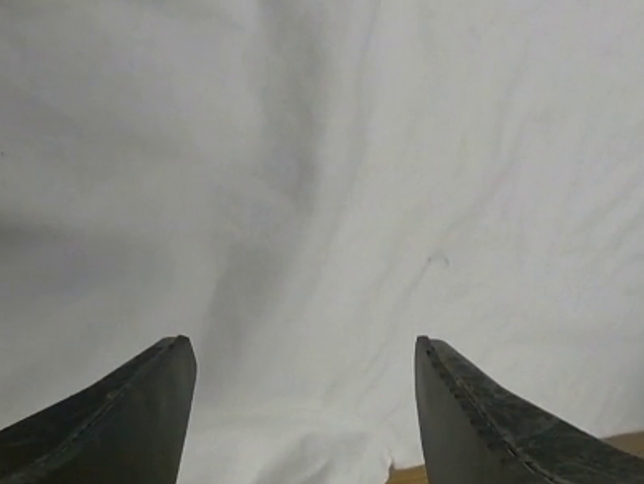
Pixel column 528, row 41 is at a depth of 10.1 in.
In terms of distance to the camera, between pixel column 110, row 172 and pixel column 411, row 264 the larger belongs to pixel column 411, row 264.
The camera is separated from pixel column 474, row 208 by 10.8 in.
The camera is separated from pixel column 476, row 450 by 3.4 in.
Pixel column 306, row 398 appears at a camera distance of 10.0 in.
A straight line from pixel column 110, row 172 to pixel column 314, row 183 would be 2.8 in long.
Pixel column 314, row 183 lies at roughly 8.7 in from the camera.
